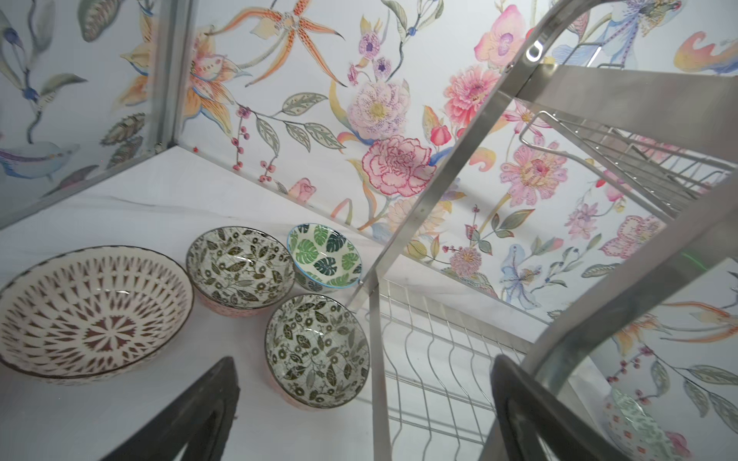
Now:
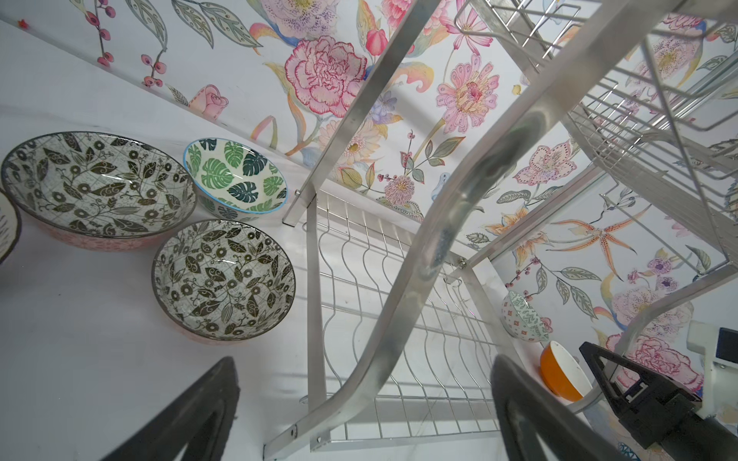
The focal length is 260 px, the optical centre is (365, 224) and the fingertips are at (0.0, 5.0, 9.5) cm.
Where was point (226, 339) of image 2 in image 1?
[312, 405]
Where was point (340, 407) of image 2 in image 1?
out of view
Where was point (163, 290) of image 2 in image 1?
[269, 354]
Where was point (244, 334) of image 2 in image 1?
[326, 403]
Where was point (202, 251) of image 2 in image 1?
[295, 320]
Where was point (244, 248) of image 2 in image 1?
[327, 319]
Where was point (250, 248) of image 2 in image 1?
[332, 320]
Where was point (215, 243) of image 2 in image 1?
[305, 313]
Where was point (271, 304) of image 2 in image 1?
[347, 375]
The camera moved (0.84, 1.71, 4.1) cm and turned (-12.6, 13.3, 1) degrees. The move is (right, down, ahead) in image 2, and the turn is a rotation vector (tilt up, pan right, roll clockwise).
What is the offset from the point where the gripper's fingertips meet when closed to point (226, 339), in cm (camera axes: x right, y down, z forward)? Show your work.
In image 1: (312, 405)
Lens distortion: small
Without the rotation = (312, 405) rotated by (12.6, -13.3, -1) degrees = (258, 341)
Parallax in x = 258 - 226 = 32 px
Pixels from centre = 258 - 365 = -107 px
Depth = (focal length * move right - pixels from centre * move ahead) / parallax = (260 * 0.84 - (-107) * 4.1) / 32 = (218.4 - (-438.7)) / 32 = 657.1 / 32 = 20.5 cm
Right of the camera: about -11.0 cm
Down from the camera: about 8.5 cm
From the fingertips = (right, down, depth) - fingertips = (-11.0, 8.5, 20.5) - (0.0, 5.0, 9.5) = (-11.0, 3.5, 11.0) cm
Would closing now pinch that exact spot? no
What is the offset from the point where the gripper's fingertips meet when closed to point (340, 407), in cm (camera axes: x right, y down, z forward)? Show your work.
In image 1: out of view, so can't triangulate
Depth: about 15.9 cm
Right of the camera: about -1.6 cm
Down from the camera: about 10.5 cm
From the fingertips = (right, down, depth) - fingertips = (-1.6, 10.5, 15.9) - (0.0, 5.0, 9.5) = (-1.6, 5.5, 6.4) cm
Would closing now pinch that exact spot? no
